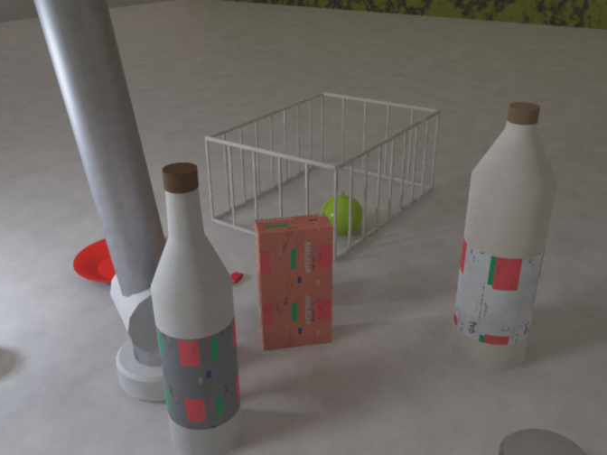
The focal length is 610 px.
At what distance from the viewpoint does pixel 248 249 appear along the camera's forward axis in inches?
40.05

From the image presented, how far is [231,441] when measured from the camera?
24.58 inches

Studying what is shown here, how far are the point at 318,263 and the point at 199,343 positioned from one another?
0.221 meters

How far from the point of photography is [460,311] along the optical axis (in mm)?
738

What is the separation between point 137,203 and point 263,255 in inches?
6.76

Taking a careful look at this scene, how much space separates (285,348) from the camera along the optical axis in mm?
778

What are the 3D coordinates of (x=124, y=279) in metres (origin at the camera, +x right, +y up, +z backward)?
(-0.191, -0.055, -0.642)

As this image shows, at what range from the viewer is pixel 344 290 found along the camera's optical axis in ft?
2.962

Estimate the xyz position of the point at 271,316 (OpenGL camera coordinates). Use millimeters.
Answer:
(-40, -110, -753)

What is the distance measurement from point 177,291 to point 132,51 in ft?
7.858

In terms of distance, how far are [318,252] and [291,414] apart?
0.188 meters

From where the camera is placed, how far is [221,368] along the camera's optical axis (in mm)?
578

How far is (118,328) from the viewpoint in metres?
0.818

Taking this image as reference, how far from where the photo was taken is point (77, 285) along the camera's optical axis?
91.7 centimetres

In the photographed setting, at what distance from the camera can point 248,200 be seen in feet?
3.870

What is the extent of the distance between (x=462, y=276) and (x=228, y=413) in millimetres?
313

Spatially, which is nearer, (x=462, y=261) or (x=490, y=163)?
(x=490, y=163)

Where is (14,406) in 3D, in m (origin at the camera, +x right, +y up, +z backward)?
(-0.330, -0.205, -0.683)

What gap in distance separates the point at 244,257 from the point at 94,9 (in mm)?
538
